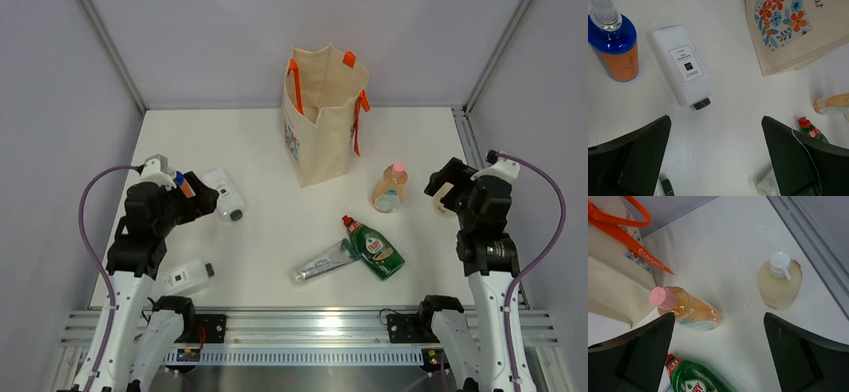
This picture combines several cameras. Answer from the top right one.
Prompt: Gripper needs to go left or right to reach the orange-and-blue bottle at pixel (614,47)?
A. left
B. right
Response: A

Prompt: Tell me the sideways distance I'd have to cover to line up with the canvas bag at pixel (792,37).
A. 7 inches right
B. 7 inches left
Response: A

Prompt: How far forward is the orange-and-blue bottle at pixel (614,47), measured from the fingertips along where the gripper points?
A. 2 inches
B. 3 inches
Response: B

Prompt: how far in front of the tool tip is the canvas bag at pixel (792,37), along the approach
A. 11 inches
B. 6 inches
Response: A

